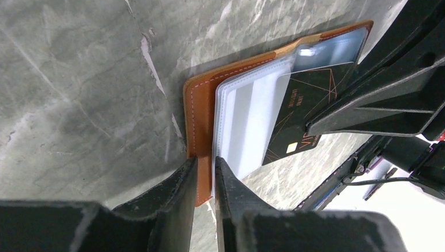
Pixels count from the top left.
Query: In the actual world, the spot at [322, 4] is how far from the dark credit card at [301, 101]?
Result: 2.4 in
Query: What's the distance to the dark credit card at [301, 101] from the camera position?
Result: 6.8 in
Query: What is the distance between the camera and the spot at [343, 113]?
Result: 7.0 in
Query: What distance separates the spot at [322, 4] from the camera?
Result: 6.1 in
Query: Could you tell me how far apart the spot at [12, 46] and the spot at [343, 113] really are?
Result: 7.1 in
Query: how far away is the spot at [343, 6] from the camera in this shot
Result: 6.7 in
Query: which is nearer, the spot at [190, 177] or the spot at [147, 201]
Result: The spot at [147, 201]
Query: Distance of the spot at [12, 46] from camera < 1 in? Answer yes or no.
Result: No
